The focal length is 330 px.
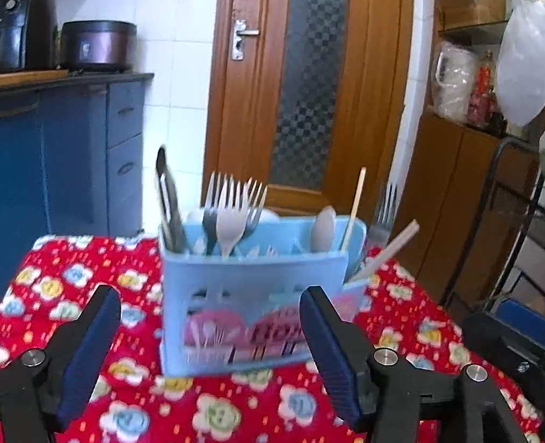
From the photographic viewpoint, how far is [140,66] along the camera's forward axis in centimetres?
125.9

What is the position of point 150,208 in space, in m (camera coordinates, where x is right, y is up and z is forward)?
(-0.600, 0.064, 1.556)

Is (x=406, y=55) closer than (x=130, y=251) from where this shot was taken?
No

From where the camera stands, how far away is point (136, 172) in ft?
4.50

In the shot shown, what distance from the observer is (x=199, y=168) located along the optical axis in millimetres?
1479

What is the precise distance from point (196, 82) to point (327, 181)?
2.411 feet

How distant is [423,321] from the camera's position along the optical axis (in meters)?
0.40

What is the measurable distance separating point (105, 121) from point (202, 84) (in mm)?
508

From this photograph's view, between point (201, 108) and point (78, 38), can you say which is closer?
point (78, 38)

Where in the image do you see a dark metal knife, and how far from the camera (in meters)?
[172,199], 0.256 meters

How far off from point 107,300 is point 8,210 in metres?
0.66

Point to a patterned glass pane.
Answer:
(314, 51)

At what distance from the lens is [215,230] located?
0.28 meters

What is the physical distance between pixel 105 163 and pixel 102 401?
979 millimetres

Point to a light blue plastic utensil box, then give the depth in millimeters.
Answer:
(255, 309), 254 millimeters

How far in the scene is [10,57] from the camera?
618mm

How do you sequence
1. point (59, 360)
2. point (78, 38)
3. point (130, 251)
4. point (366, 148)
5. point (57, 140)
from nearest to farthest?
point (59, 360), point (130, 251), point (57, 140), point (78, 38), point (366, 148)

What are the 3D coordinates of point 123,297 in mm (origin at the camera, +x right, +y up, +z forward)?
(-175, -94, 363)

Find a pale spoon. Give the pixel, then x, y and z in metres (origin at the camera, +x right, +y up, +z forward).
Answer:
(323,229), at (0.049, -0.007, 0.315)

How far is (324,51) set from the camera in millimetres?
1285

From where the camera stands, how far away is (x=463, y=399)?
0.06m
